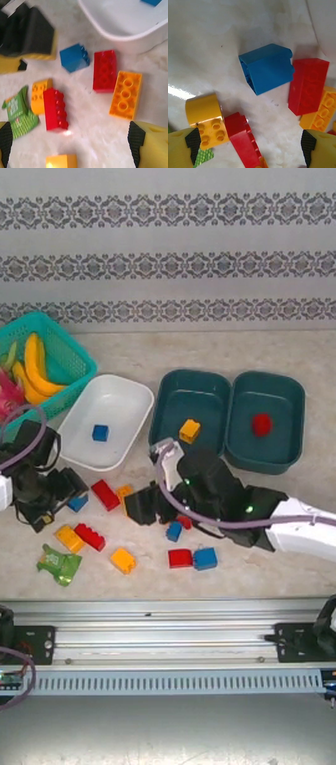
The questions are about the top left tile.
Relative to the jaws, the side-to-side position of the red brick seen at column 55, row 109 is 2.2 cm left.
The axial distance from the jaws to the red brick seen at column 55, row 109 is 13.0 cm.
